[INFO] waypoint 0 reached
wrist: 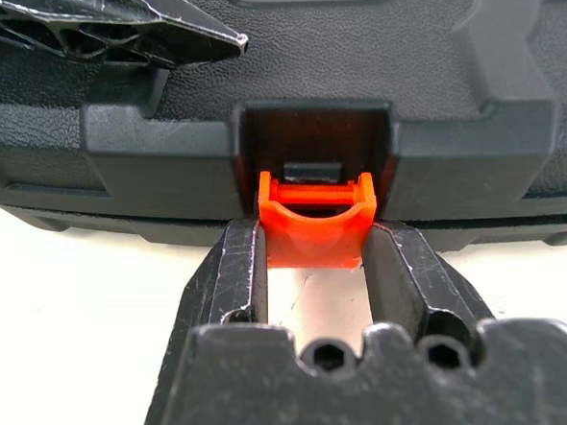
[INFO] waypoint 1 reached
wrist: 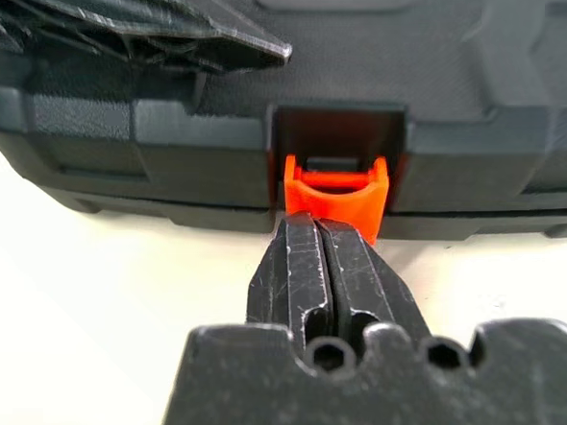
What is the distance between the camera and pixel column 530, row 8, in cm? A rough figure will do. 12 cm.
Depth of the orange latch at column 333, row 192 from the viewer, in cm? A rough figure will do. 10 cm.
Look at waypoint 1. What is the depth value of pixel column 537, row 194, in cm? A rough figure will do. 11 cm.
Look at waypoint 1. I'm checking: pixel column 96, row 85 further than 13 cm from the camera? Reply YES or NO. NO.
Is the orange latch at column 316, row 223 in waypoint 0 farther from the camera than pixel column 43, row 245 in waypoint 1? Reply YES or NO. NO.
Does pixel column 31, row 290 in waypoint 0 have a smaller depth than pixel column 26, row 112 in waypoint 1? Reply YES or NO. NO.
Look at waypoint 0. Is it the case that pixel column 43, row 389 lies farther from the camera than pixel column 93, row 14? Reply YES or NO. YES.
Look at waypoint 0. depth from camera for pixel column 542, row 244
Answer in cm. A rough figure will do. 14 cm.
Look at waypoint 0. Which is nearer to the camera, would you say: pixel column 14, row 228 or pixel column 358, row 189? Pixel column 358, row 189.
